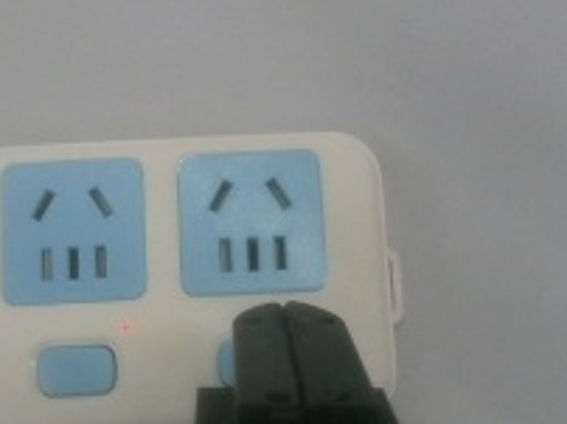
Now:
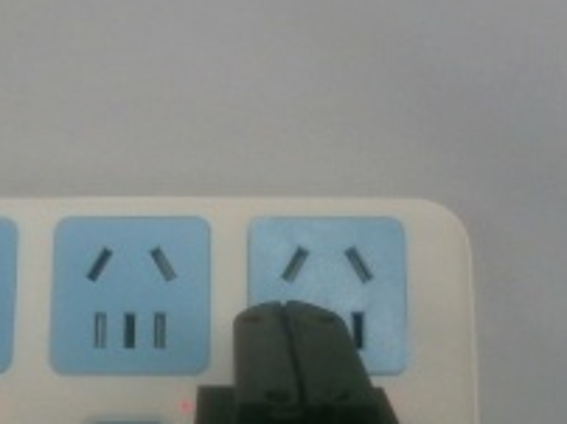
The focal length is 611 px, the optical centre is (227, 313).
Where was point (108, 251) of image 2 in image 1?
[50, 193]
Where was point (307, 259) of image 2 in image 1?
[231, 191]
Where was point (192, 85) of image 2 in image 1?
[129, 43]
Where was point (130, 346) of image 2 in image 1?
[75, 277]
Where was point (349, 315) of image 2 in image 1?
[270, 239]
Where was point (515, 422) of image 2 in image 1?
[439, 339]
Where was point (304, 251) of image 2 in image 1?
[228, 184]
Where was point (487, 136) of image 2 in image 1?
[405, 77]
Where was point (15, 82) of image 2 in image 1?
out of view
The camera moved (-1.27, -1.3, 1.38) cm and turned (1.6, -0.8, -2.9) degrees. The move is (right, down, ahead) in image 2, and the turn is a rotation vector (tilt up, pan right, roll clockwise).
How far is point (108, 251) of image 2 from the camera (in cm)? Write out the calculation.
Same point in image 1: (50, 193)
Lens distortion: small
Without the rotation = (50, 193) rotated by (-1.6, 0.8, 2.9) degrees = (66, 203)
Parallax in y = 203 - 251 = -48 px
Pixels from centre = 203 - 313 = -110 px
Depth = (focal length * move down - pixels from centre * move ahead) / parallax = (611 * (-1.3) - (-110) * 1.38) / (-48) = (-794.3 - (-151.8)) / (-48) = -642.5 / (-48) = 13.4 cm
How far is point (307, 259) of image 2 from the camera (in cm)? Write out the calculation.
Same point in image 1: (231, 191)
Lens distortion: small
Without the rotation = (231, 191) rotated by (-1.6, 0.8, 2.9) degrees = (245, 209)
Parallax in x = 245 - 307 = -62 px
Pixels from centre = 245 - 227 = 18 px
Depth = (focal length * move right - pixels from centre * move ahead) / parallax = (611 * (-1.27) - 18 * 1.38) / (-62) = (-775.97 - 24.84) / (-62) = -800.81 / (-62) = 12.9 cm
